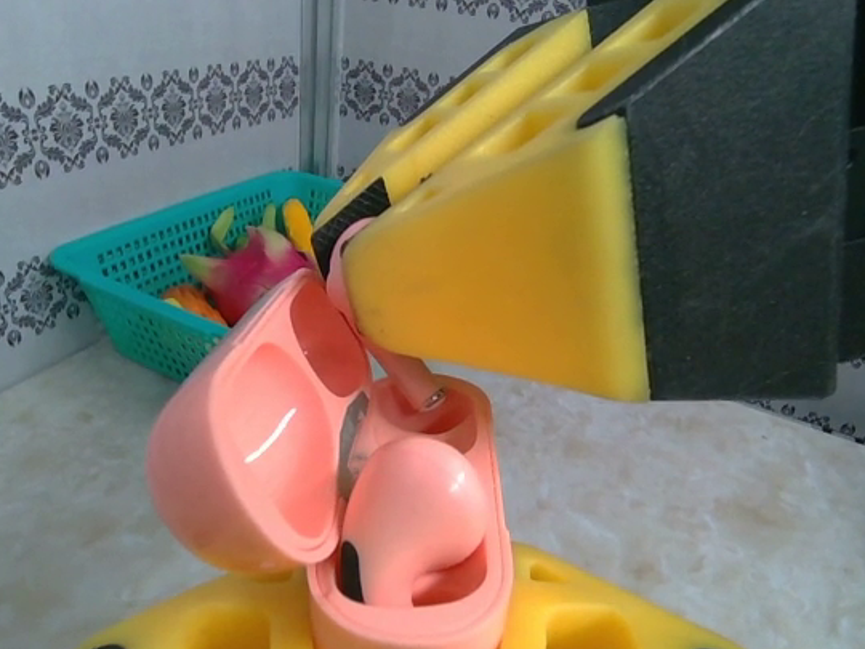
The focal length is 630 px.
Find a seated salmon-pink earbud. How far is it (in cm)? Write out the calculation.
Location: (415, 521)
Endpoints: (342, 518), (486, 527)
Size in pixels = √((486 − 342)² + (527 − 518)²) = 144 px
Actual size ≈ 1.5 cm
Distance = focal length × actual size ÷ size in pixels = 630 × 1.5 ÷ 144 = 6.6 cm
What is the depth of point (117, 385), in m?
0.56
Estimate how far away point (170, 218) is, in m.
0.64
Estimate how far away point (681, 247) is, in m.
0.07
